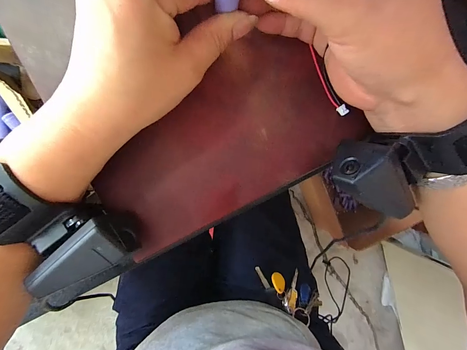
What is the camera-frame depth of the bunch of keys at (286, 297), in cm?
39.9
